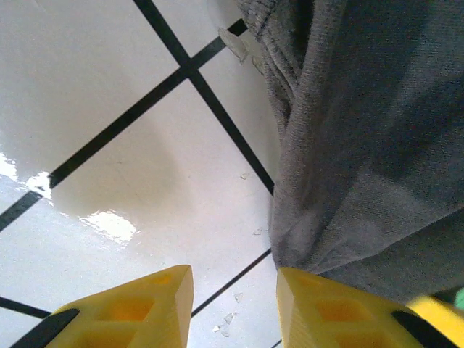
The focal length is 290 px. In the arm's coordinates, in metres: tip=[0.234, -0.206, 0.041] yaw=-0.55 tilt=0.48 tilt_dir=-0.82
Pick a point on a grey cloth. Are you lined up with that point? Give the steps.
Grey cloth: at (378, 179)
Going straight down, the gripper lands at: (198, 219)
Gap right in the image ≈ 0.076 m
Gap up in the image ≈ 0.010 m
Image right, in the arm's axes = (cos(yaw), sin(yaw)) = (cos(-0.55), sin(-0.55)) = (0.853, -0.523)
Image up, in the arm's axes = (-sin(yaw), cos(yaw)) = (0.523, 0.853)
Move = gap right × image right + gap up × image up = 0.076 × (0.853, -0.523) + 0.010 × (0.523, 0.853) = (0.070, -0.031) m
Goal = tip + move = (0.234, -0.206) + (0.070, -0.031) = (0.304, -0.237) m
Distance to move = √(0.070² + (-0.031)²) = 0.077 m
Lined up (within 0.02 m)? 0.077 ≥ 0.02, so no
